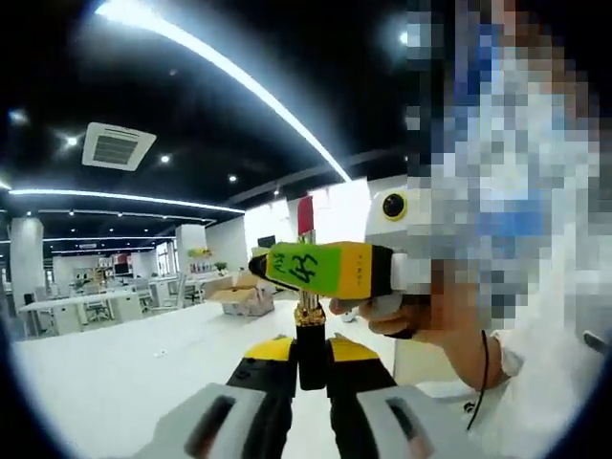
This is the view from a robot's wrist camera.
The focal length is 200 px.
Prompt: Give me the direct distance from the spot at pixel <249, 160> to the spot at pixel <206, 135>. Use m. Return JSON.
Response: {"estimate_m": 1.128}

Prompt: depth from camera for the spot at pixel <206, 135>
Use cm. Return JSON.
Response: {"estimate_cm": 241.1}

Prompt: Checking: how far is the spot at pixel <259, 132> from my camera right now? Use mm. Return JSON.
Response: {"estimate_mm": 2730}

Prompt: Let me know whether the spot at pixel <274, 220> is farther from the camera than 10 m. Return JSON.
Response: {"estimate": false}

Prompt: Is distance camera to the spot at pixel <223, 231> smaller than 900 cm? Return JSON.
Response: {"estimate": true}

